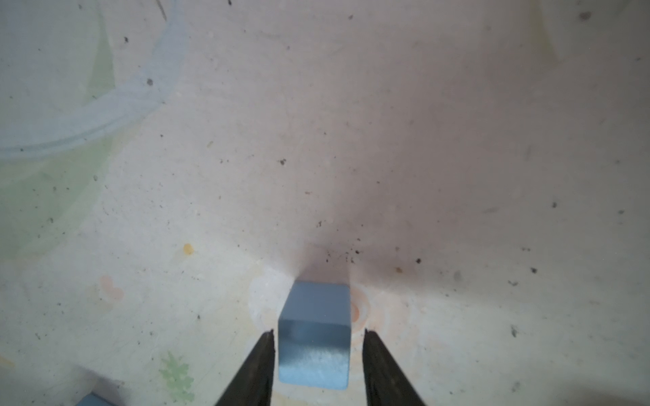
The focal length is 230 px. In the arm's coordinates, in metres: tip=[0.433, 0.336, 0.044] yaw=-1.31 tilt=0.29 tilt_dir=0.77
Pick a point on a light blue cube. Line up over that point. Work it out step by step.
Light blue cube: pixel (315, 330)
Where the gripper would land: (316, 345)
Gap right in the image ≈ 0.000 m
Gap up in the image ≈ 0.009 m
Image right, in the arm's axes = (cos(yaw), sin(yaw)) = (cos(-1.31), sin(-1.31)) = (0.258, -0.966)
Image up, in the arm's axes = (-sin(yaw), cos(yaw)) = (0.966, 0.258)
Move = gap right · image right + gap up · image up = 0.000 · (0.258, -0.966) + 0.009 · (0.966, 0.258) = (0.009, 0.002) m
Goal = tip + move = (0.433, 0.336) + (0.009, 0.002) = (0.442, 0.338) m
Length of the move = √(0.009² + 0.002²) = 0.009 m
Already lined up (within 0.02 m)? 0.009 < 0.02, so yes
